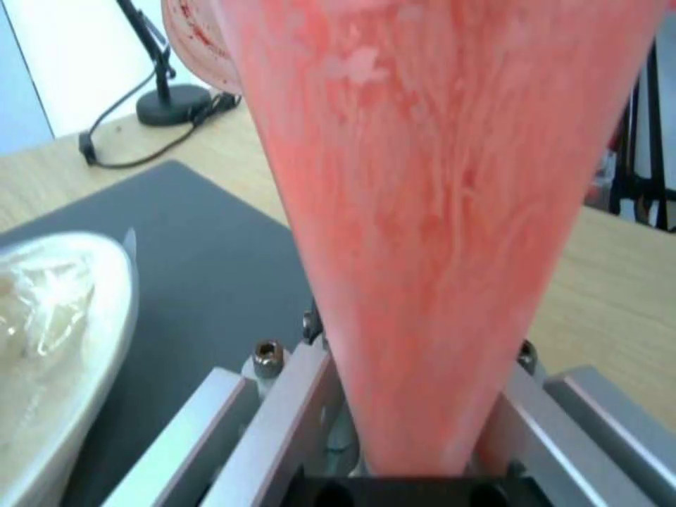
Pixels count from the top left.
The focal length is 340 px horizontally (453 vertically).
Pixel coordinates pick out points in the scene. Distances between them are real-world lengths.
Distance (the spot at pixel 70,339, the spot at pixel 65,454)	119mm
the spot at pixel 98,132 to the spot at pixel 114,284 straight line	523mm
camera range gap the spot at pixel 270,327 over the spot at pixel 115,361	110mm
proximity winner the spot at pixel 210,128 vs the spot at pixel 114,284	the spot at pixel 114,284
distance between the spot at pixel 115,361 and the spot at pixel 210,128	510mm
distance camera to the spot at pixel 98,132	639mm
